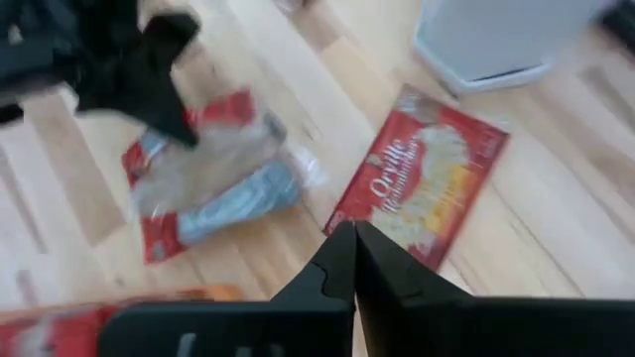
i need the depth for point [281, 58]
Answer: 33.0 centimetres
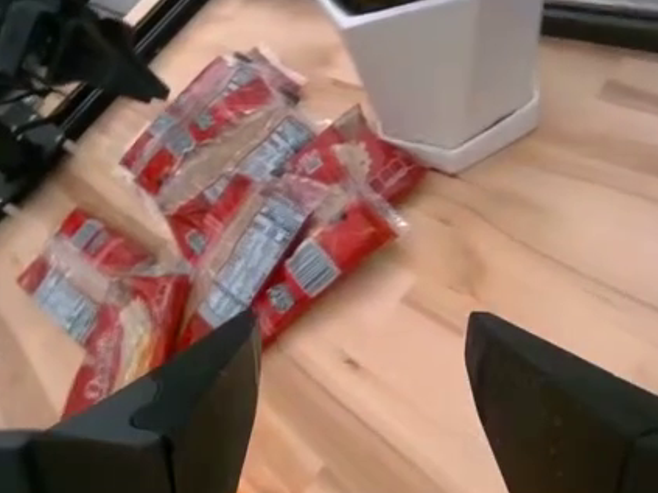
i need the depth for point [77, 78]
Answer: 41.8 centimetres
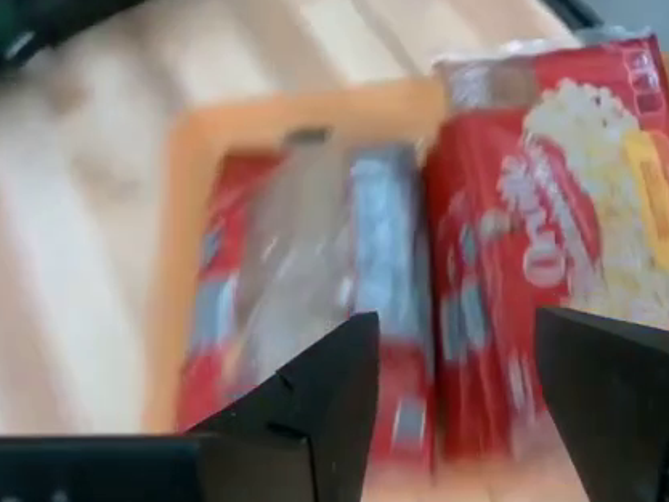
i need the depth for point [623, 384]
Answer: 6.1 centimetres
